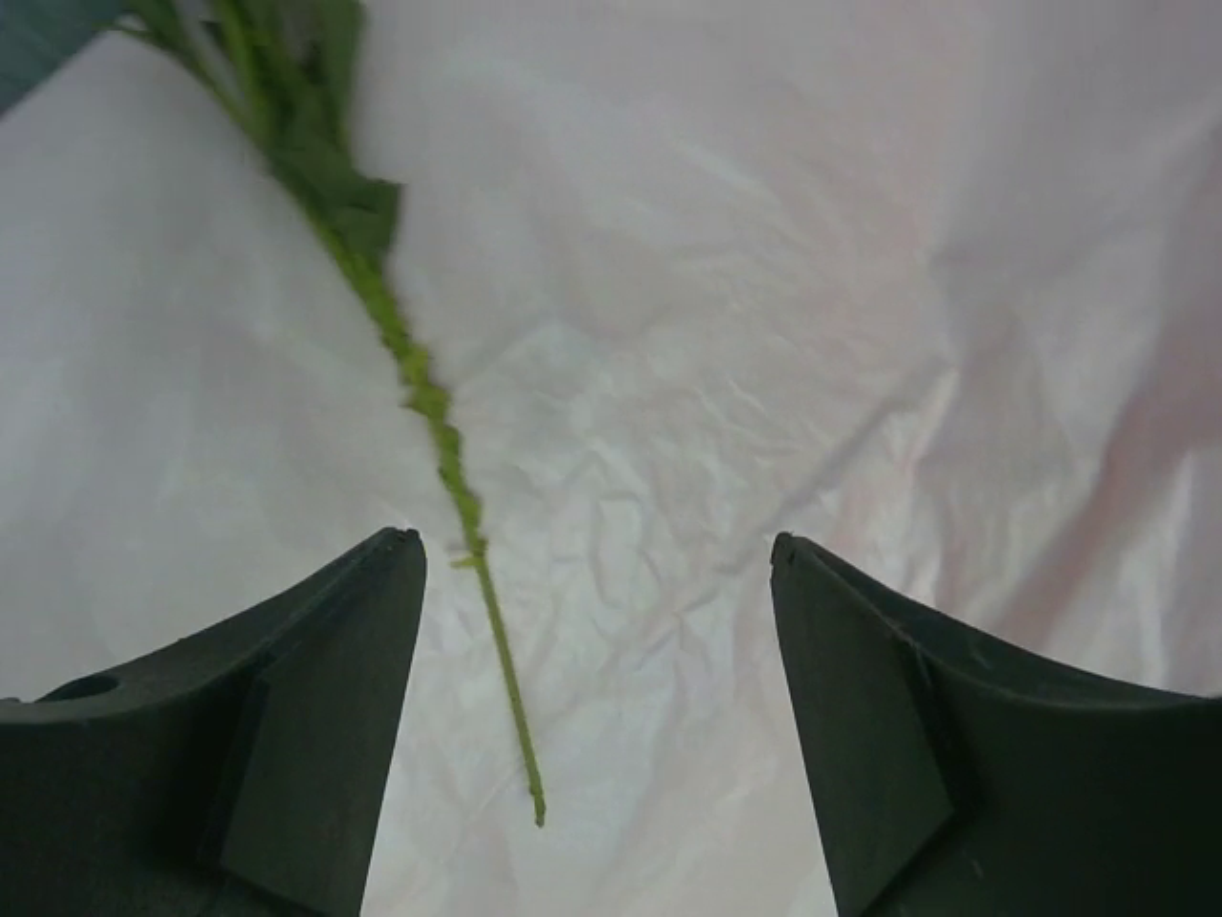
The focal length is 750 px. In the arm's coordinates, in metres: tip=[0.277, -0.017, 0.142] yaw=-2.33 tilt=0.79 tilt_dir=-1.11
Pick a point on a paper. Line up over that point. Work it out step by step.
Paper: at (850, 276)
Spot straight below the gripper: (481, 464)
Error right in the picture ≈ 0.151 m
Error up in the picture ≈ 0.070 m
Picture right, in the arm's axes = (cos(yaw), sin(yaw)) = (cos(-2.33), sin(-2.33)) = (-0.688, -0.725)
Picture up, in the arm's axes = (-sin(yaw), cos(yaw)) = (0.725, -0.688)
Move = error right * picture right + error up * picture up = 0.151 * (-0.688, -0.725) + 0.070 * (0.725, -0.688) = (-0.053, -0.158) m
New position = tip + move = (0.277, -0.017) + (-0.053, -0.158) = (0.224, -0.175) m
Length of the move = sqrt((-0.053)^2 + (-0.158)^2) = 0.167 m
Lined up already (within 0.02 m)? 0.167 >= 0.02, so no
